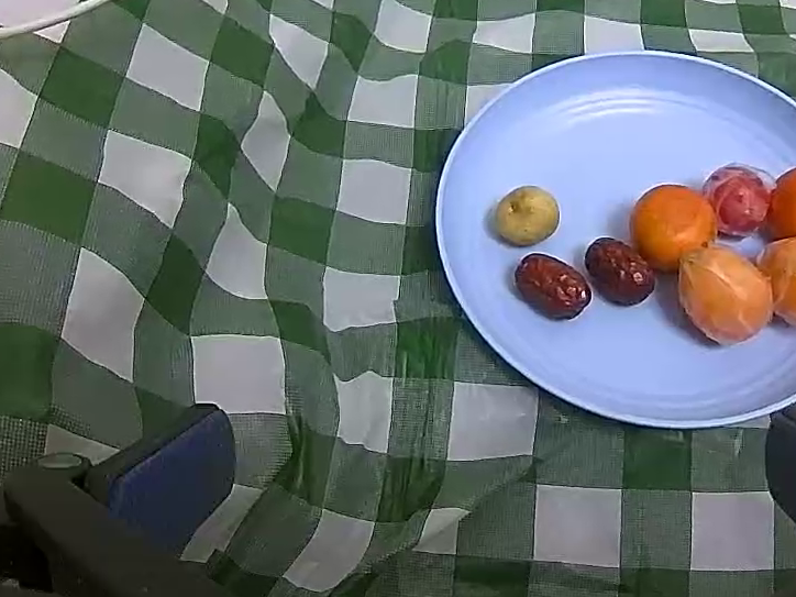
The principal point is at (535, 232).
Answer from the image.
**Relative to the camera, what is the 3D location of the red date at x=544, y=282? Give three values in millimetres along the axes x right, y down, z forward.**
17, 28, 336

